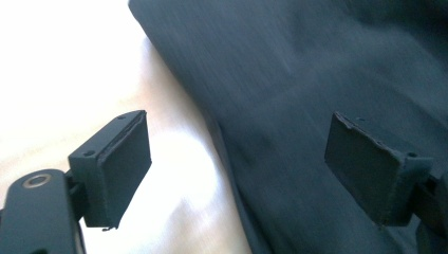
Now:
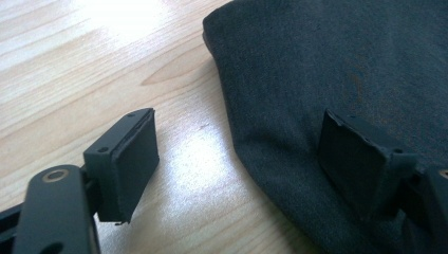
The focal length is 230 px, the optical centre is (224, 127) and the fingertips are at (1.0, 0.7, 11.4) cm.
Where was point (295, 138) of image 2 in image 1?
[189, 65]
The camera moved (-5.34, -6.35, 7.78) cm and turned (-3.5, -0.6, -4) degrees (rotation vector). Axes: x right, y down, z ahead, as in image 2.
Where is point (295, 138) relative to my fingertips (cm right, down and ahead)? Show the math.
Same point in image 1: (189, 65)
Lens distortion: small
Without the rotation = (189, 65) rotated by (3.5, 0.6, 4) degrees = (196, 48)
Parallax in x = 196 - 295 = -99 px
Pixels from centre = 196 - 224 = -28 px
Depth = (focal length · move right - pixels from centre · move ahead) / parallax = (230 · (-5.34) - (-28) · 7.78) / (-99) = (-1228.2 - (-217.84)) / (-99) = -1010.36 / (-99) = 10.2 cm
Right of the camera = (x - centre x) · depth / focal length = (295 - 224) · 10.2 / 230 = 3.1 cm
Down from the camera = (y - centre y) · depth / focal length = (138 - 127) · 10.2 / 230 = 0.5 cm
From the fingertips = (right, down, depth) - fingertips = (3.1, 0.5, 10.2) - (1.0, 0.7, 11.4) = (2.1, -0.2, -1.2) cm
Between the fingers? maybe
